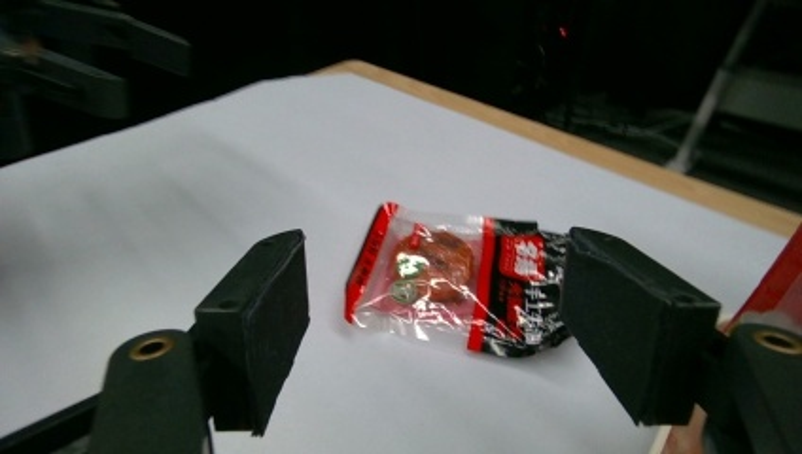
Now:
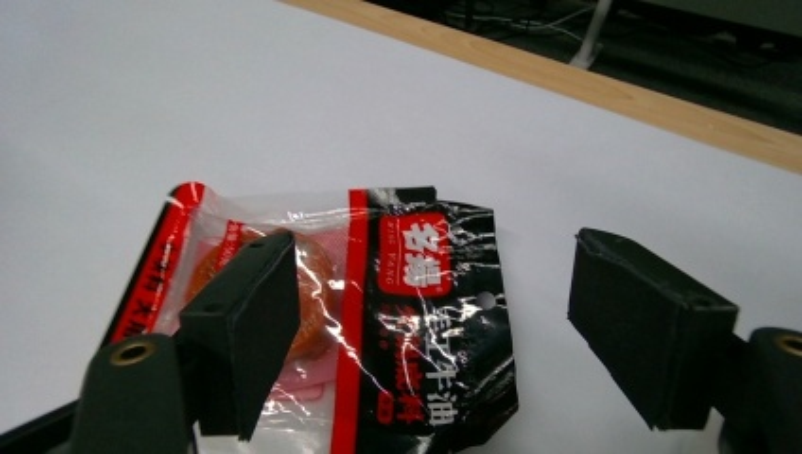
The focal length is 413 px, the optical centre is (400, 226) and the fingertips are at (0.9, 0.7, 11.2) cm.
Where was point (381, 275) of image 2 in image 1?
[501, 265]
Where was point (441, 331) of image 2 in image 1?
[535, 299]
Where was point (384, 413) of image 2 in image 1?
[499, 333]
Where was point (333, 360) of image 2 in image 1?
[471, 302]
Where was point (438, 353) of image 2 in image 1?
[533, 309]
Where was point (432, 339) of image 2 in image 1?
[529, 302]
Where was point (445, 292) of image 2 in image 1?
[539, 280]
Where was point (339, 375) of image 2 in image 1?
[475, 311]
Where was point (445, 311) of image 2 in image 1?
[538, 290]
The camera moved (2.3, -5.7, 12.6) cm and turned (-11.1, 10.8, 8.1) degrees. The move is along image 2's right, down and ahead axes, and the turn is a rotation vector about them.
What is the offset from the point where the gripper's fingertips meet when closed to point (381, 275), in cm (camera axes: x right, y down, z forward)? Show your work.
Match in image 1: (501, 265)
Lens distortion: small
Without the rotation = (501, 265) rotated by (11.1, -10.8, -8.1) degrees = (420, 176)
Shift in y = 176 - 275 = -99 px
Pixels from centre = 176 - 226 = -50 px
Depth = (focal length × move down - pixels from centre × move ahead) / shift = (413 × (-5.7) - (-50) × 12.6) / (-99) = (-2354.1 - (-630)) / (-99) = -1724.1 / (-99) = 17.4 cm
Right of the camera = (x - centre x) × depth / focal length = (381 - 400) × 17.4 / 413 = -0.8 cm
Down from the camera = (y - centre y) × depth / focal length = (275 - 226) × 17.4 / 413 = 2.1 cm
Offset = (right, down, depth) - fingertips = (-0.8, 2.1, 17.4) - (0.9, 0.7, 11.2) = (-1.7, 1.4, 6.2) cm
Between the fingers? no
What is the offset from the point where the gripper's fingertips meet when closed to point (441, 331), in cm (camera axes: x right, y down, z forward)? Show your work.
Match in image 1: (535, 299)
Lens distortion: small
Without the rotation = (535, 299) rotated by (11.1, -10.8, -8.1) degrees = (455, 204)
Shift in y = 204 - 331 = -127 px
Pixels from centre = 204 - 226 = -22 px
Depth = (focal length × move down - pixels from centre × move ahead) / shift = (413 × (-5.7) - (-22) × 12.6) / (-127) = (-2354.1 - (-277.2)) / (-127) = -2076.9 / (-127) = 16.4 cm
Right of the camera = (x - centre x) × depth / focal length = (441 - 400) × 16.4 / 413 = 1.6 cm
Down from the camera = (y - centre y) × depth / focal length = (331 - 226) × 16.4 / 413 = 4.2 cm
Offset = (right, down, depth) - fingertips = (1.6, 4.2, 16.4) - (0.9, 0.7, 11.2) = (0.7, 3.5, 5.2) cm
Between the fingers? no
